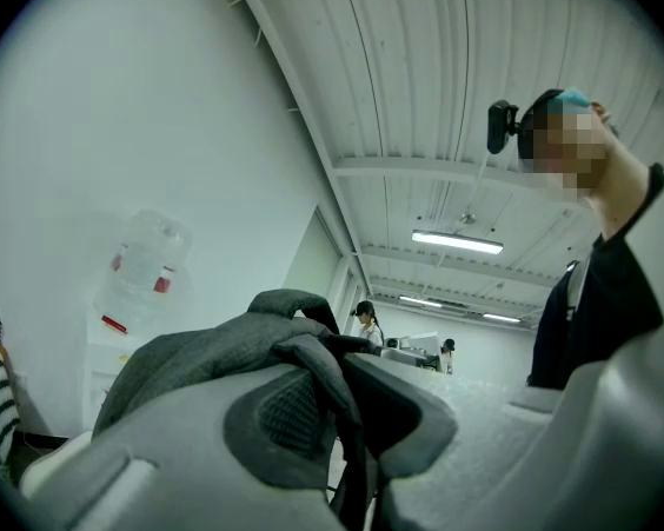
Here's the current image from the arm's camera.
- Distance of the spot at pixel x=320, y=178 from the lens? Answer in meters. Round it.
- Estimated at 1.94m.
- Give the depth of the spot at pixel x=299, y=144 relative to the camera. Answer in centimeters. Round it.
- Roughly 146cm from the viewpoint.
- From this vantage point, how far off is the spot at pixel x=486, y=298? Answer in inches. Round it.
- The camera is 141in from the spot at pixel x=486, y=298.
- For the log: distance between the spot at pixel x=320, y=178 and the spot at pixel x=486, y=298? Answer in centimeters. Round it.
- approx 472cm
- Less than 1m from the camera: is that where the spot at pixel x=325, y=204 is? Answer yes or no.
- No
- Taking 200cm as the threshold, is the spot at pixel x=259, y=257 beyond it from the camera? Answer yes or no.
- No
